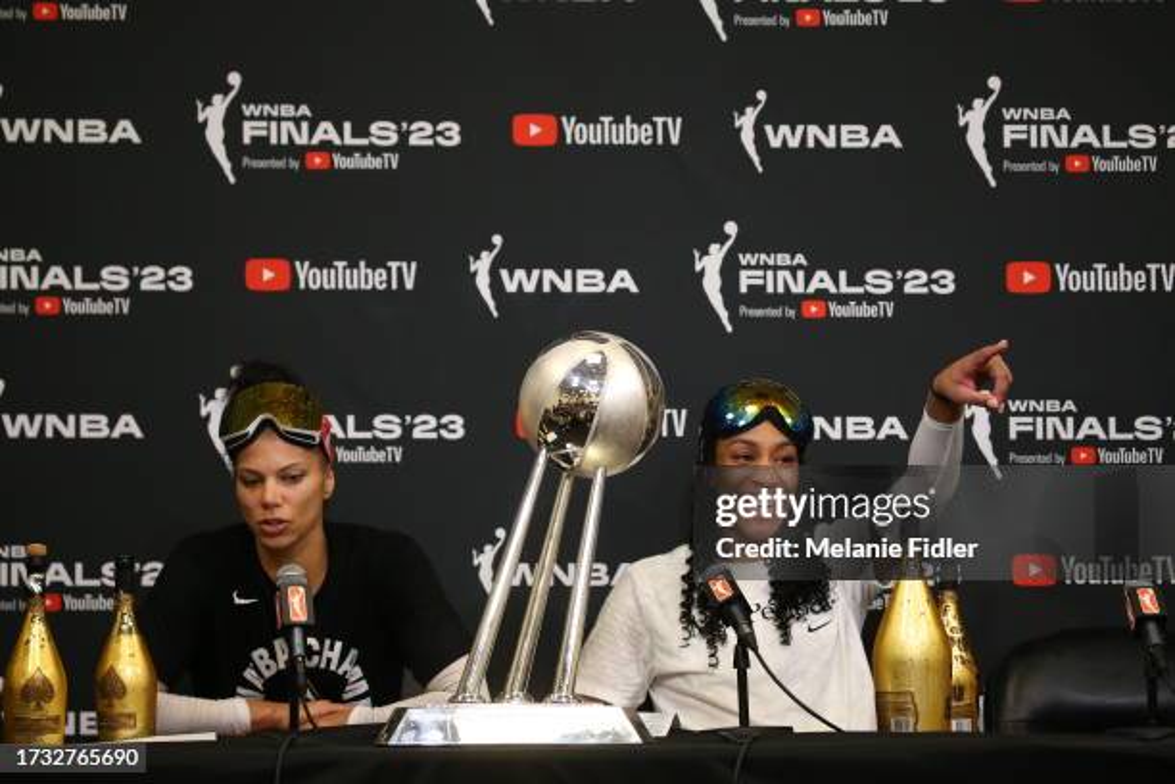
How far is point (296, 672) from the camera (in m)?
4.004
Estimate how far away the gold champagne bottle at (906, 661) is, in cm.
462.1
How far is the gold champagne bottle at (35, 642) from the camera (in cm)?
448.0
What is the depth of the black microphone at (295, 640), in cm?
403.5
